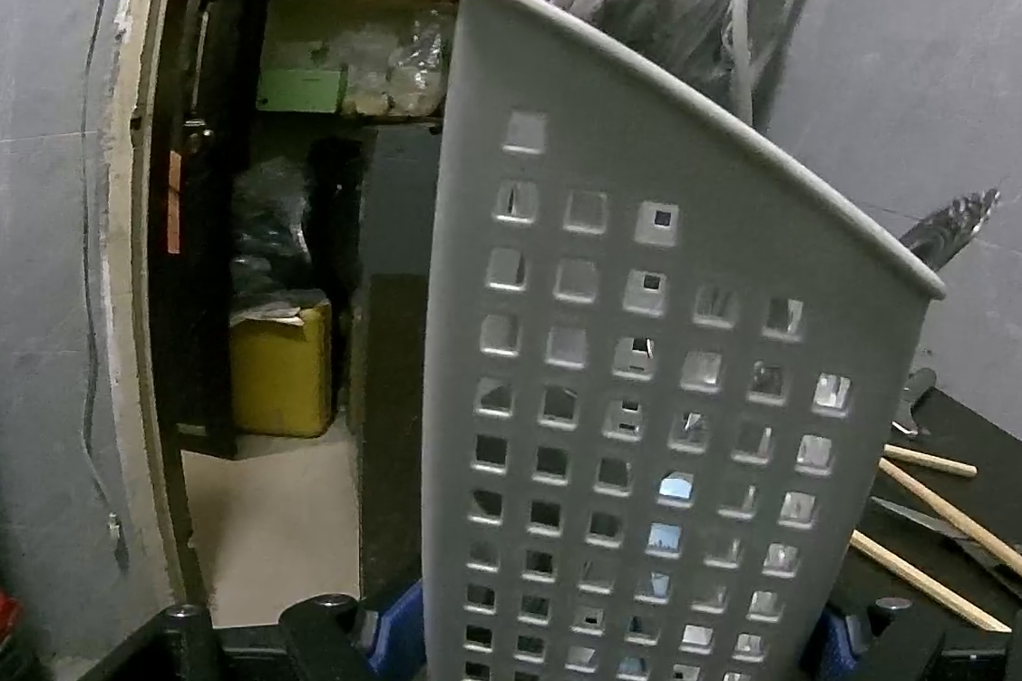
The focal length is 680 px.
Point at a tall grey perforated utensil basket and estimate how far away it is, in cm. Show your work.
Location: (668, 346)
Opposite edges: (426, 354), (898, 393)
Size in the image = √((898 - 426)² + (393 - 354)²) = 474 px
Actual size ≈ 7.2 cm
Depth = focal length × actual size / size in the image = 680 × 7.2 / 474 = 10.3 cm
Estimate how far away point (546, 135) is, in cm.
8.6
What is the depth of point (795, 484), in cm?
10.5
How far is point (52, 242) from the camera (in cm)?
64.8
